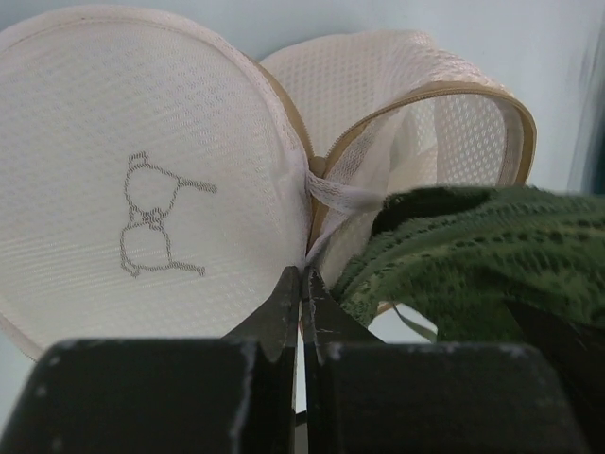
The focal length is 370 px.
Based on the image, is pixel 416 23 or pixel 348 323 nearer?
pixel 348 323

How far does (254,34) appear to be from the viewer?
0.213 m

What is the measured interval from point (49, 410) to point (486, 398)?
37 mm

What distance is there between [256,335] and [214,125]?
88mm

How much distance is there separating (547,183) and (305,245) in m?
0.376

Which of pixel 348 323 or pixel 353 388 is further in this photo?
pixel 348 323

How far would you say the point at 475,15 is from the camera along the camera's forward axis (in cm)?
29.3

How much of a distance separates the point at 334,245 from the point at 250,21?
0.498ft

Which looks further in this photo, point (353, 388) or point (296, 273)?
point (296, 273)

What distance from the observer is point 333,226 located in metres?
0.134

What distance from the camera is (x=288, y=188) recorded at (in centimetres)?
13.7

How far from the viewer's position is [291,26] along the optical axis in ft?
0.731

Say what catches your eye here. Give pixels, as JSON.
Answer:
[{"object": "open bag", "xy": [141, 189]}]

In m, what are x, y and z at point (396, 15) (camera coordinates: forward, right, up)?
(0.257, 0.065, 0.151)

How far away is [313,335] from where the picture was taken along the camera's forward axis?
0.265ft

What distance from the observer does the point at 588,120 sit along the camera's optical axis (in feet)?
1.356

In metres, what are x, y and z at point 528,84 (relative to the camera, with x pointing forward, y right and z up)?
(0.346, 0.214, 0.137)

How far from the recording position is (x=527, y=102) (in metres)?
0.352
